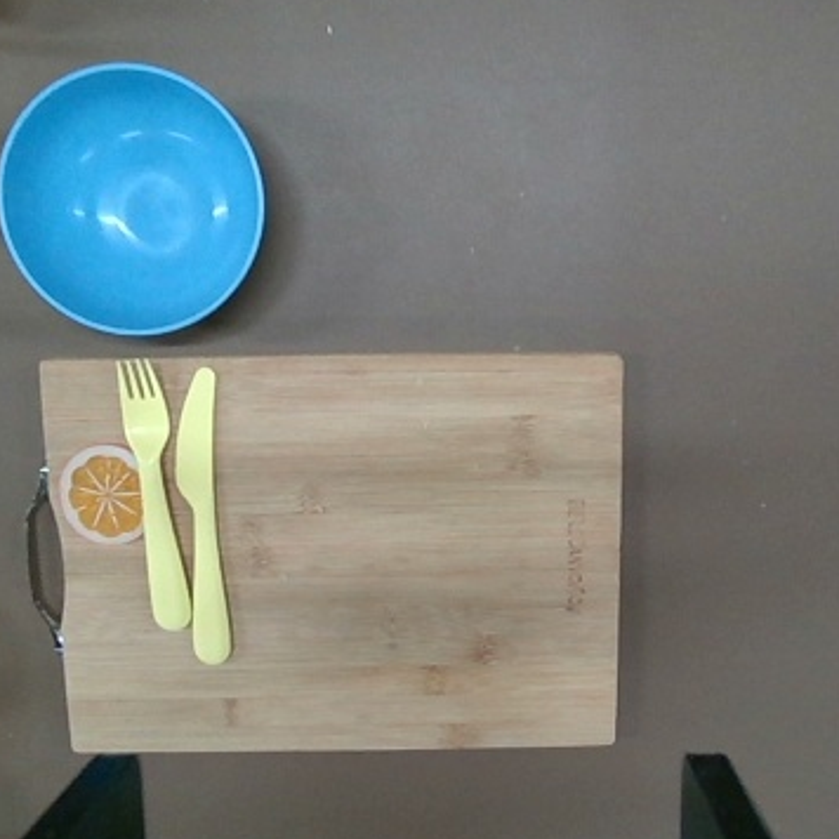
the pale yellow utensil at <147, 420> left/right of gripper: left
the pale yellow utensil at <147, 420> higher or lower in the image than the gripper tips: higher
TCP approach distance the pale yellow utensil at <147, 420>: 14 in
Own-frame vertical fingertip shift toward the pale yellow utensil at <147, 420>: up
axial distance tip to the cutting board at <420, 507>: 14 in
